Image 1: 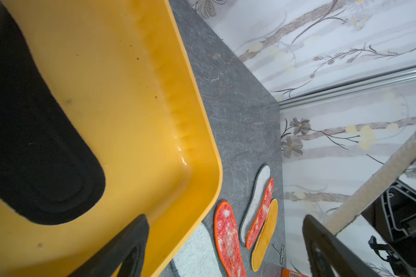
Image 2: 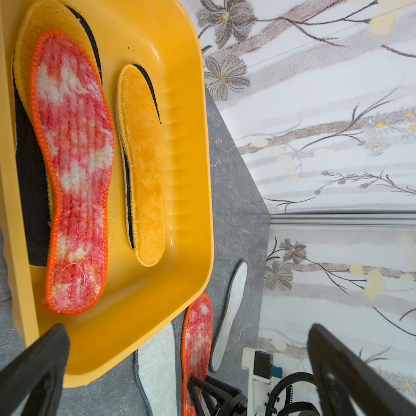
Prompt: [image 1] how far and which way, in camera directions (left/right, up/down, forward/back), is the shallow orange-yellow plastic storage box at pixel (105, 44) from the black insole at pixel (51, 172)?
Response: Right 0.6 inches / up 5.6 inches / forward 1.9 inches.

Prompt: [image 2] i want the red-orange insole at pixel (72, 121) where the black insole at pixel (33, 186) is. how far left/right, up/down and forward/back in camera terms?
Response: Left 1.2 inches / down 2.1 inches / back 0.2 inches.

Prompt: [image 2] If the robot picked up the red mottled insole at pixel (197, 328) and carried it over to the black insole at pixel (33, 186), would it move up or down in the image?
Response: Up.

